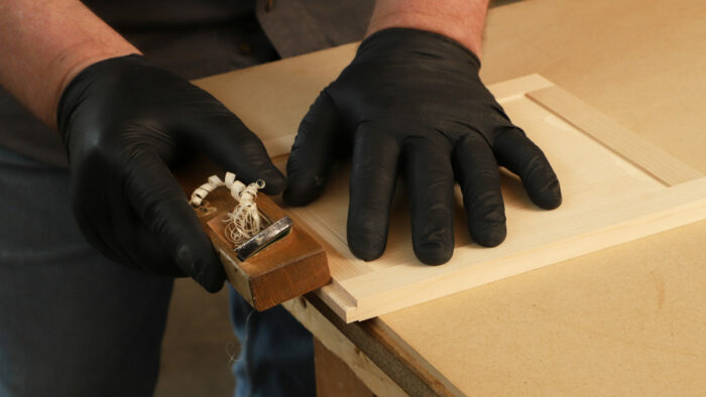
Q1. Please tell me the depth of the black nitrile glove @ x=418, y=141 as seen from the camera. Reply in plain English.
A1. Maybe 689 mm.

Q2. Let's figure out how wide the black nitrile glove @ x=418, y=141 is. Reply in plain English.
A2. My estimate is 150 mm.

